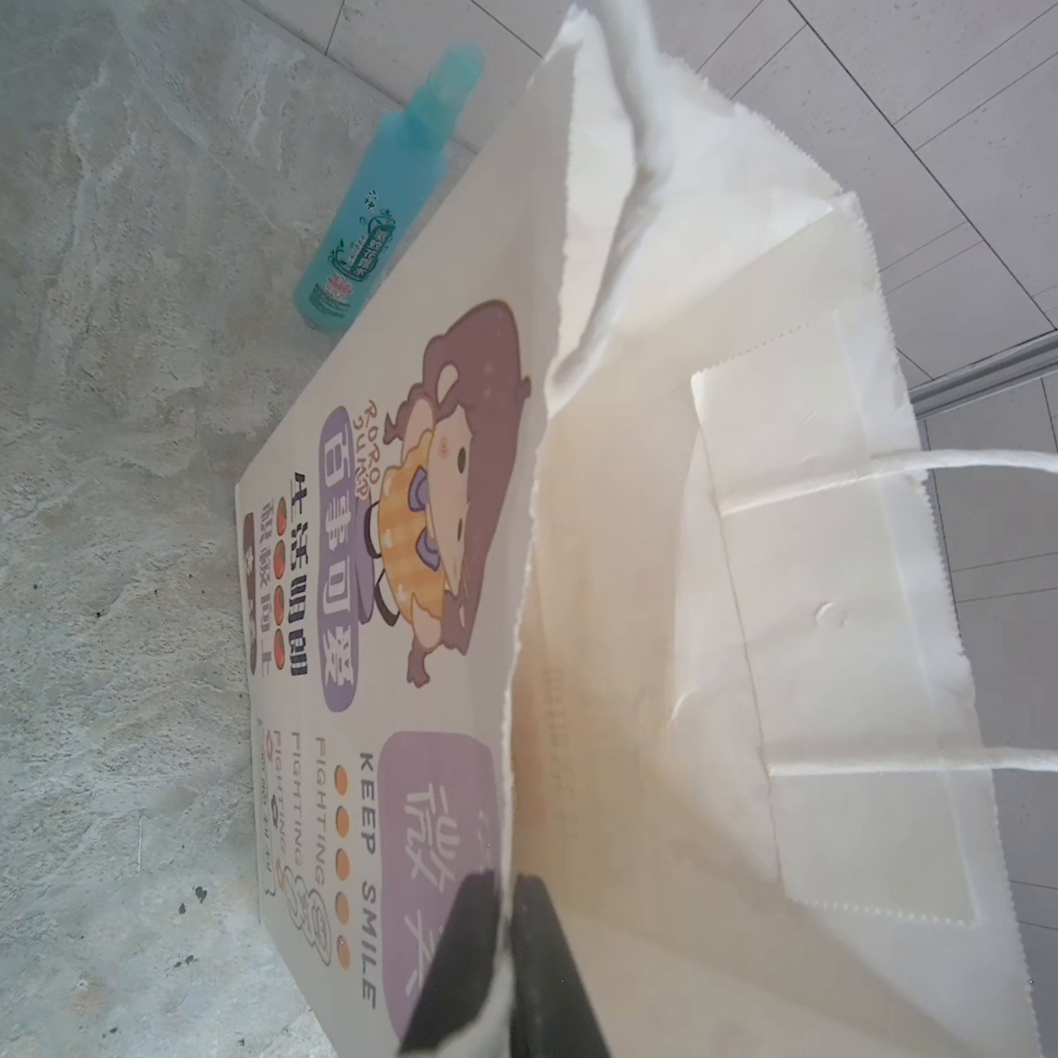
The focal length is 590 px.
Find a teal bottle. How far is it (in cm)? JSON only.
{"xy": [402, 170], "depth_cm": 26.5}
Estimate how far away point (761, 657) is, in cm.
20.3
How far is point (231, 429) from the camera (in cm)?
32.5
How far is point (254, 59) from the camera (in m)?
0.38
